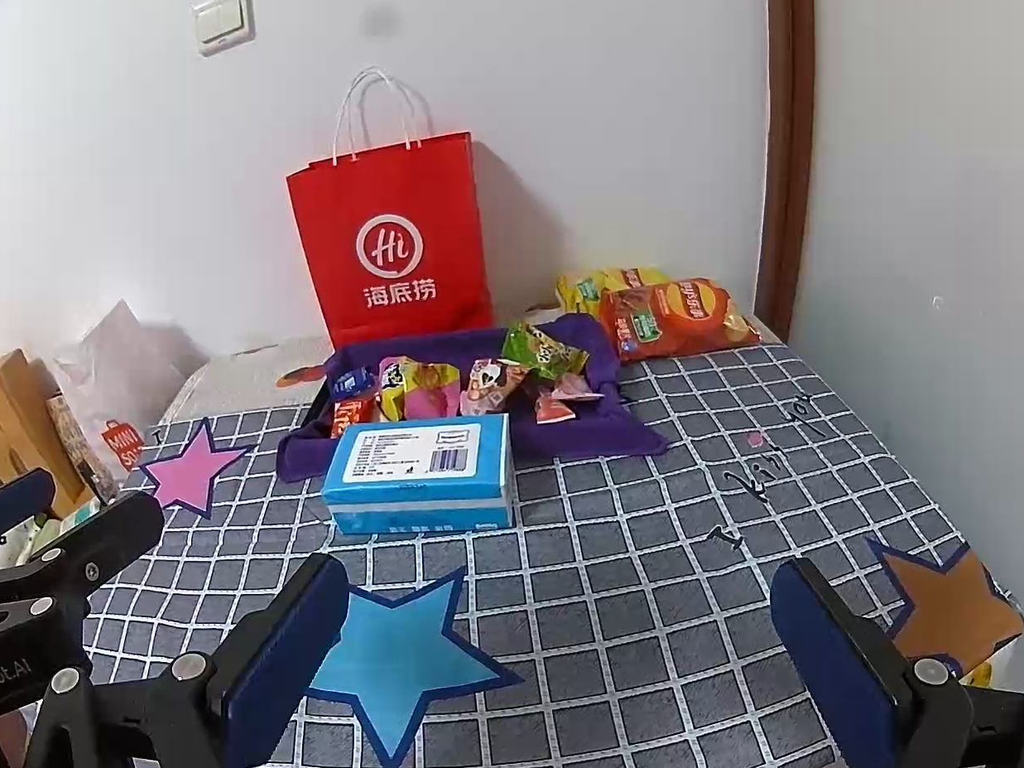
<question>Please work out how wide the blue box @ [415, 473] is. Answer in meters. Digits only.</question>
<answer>0.097</answer>
